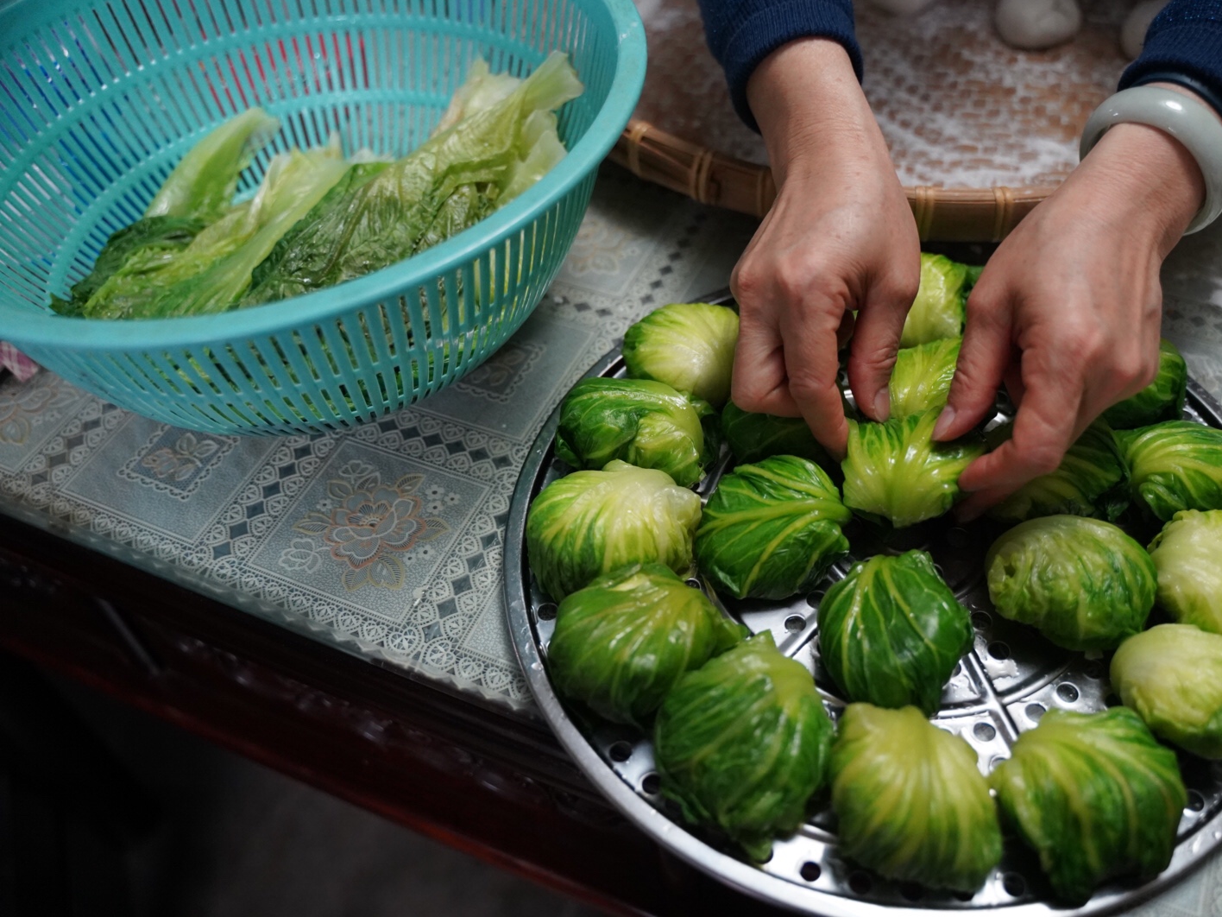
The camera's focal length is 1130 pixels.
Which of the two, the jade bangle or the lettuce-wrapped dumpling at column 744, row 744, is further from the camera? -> jade bangle
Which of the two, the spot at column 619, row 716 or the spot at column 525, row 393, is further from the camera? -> spot at column 525, row 393
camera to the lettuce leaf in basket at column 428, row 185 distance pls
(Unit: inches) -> 20.8
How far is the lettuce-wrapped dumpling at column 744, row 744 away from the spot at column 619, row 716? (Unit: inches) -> 2.1
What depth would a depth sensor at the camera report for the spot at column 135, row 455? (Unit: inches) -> 21.2
